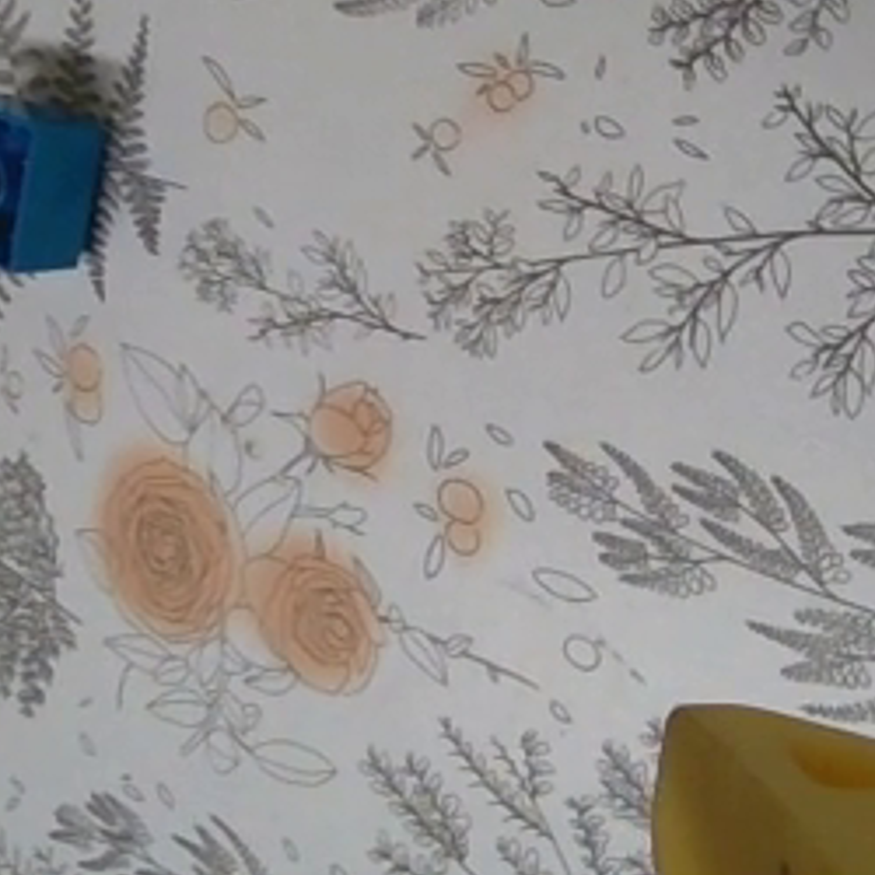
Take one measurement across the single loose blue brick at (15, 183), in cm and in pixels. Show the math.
Real size ≈ 3.5 cm
Edges: (1, 268), (29, 103)
Apparent size = √((29 − 1)² + (268 − 103)²) = 167 px
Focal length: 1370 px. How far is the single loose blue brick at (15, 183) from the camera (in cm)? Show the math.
Distance = focal length × real size / apparent size = 1370 × 3.5 / 167 = 28.7 cm
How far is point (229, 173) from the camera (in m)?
0.272
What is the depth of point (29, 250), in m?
0.283
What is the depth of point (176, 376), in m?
0.284
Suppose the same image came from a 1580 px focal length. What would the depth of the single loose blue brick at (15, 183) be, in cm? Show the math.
Distance = focal length × real size / apparent size = 1580 × 3.5 / 167 = 33.1 cm
